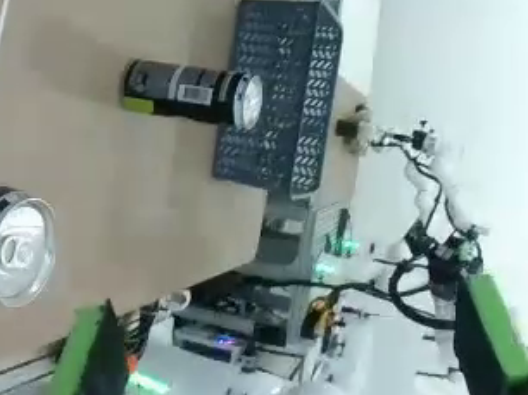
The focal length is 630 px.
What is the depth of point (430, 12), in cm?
460.7
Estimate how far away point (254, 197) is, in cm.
115.8
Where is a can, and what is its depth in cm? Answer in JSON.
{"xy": [214, 97], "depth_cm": 60.6}
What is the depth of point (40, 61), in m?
0.505
